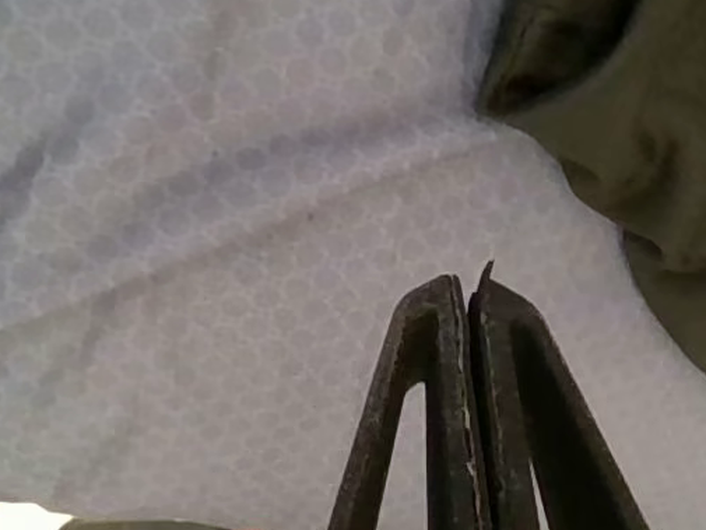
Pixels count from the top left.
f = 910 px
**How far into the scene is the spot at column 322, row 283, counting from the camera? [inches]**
Close to 9.1 in.

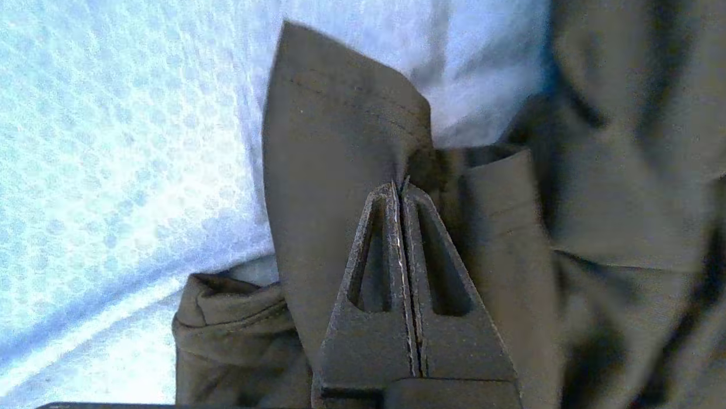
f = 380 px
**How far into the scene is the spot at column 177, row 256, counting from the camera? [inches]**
Close to 6.8 in.

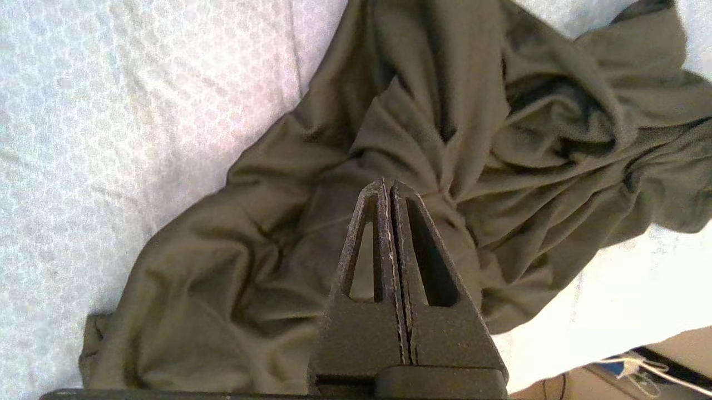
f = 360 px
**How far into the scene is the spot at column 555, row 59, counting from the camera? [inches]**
Close to 7.6 in.

